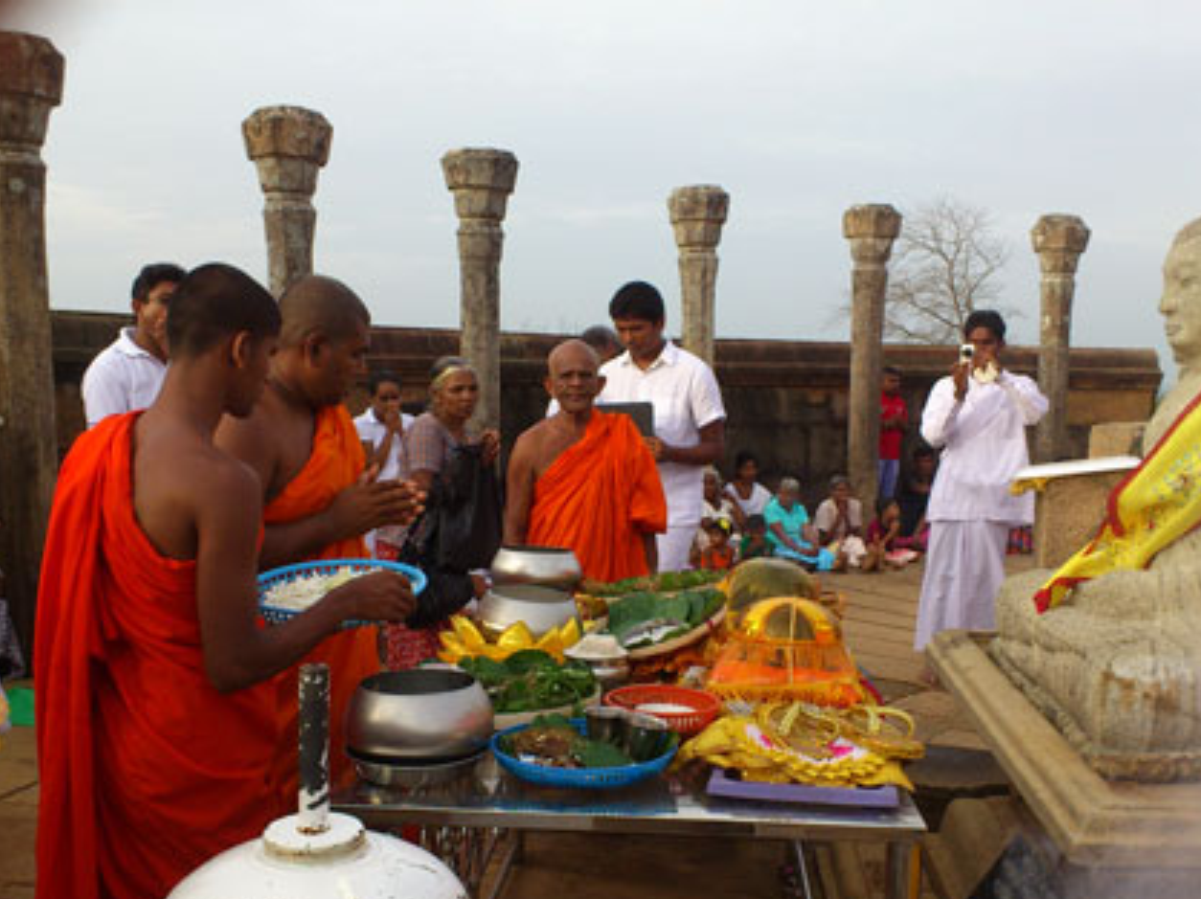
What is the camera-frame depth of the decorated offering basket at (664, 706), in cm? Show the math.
Edge pixels: (614, 688), (705, 728)
Actual size parallel to the image plane: about 24.3 cm
Apparent size = sqrt((705 - 614)^2 + (728 - 688)^2) = 99 px
Focal length: about 1170 px
Distance = focal length * actual size / apparent size = 1170 * 24.3 / 99 = 287.2 cm
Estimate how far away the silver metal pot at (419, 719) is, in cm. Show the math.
Edge pixels: (347, 715), (493, 715)
Actual size parallel to the image plane: about 30.5 cm
Apparent size = 493 - 347 = 146 px
Distance = focal length * actual size / apparent size = 1170 * 30.5 / 146 = 244.4 cm
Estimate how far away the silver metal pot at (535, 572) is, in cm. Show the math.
Edge pixels: (491, 562), (582, 572)
Actual size parallel to the image plane: about 30.3 cm
Apparent size = sqrt((582 - 491)^2 + (572 - 562)^2) = 92 px
Distance = focal length * actual size / apparent size = 1170 * 30.3 / 92 = 385.3 cm
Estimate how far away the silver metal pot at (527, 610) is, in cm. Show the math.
Edge pixels: (475, 605), (578, 615)
Actual size parallel to the image plane: about 30.2 cm
Apparent size = sqrt((578 - 475)^2 + (615 - 605)^2) = 103 px
Distance = focal length * actual size / apparent size = 1170 * 30.2 / 103 = 343.0 cm
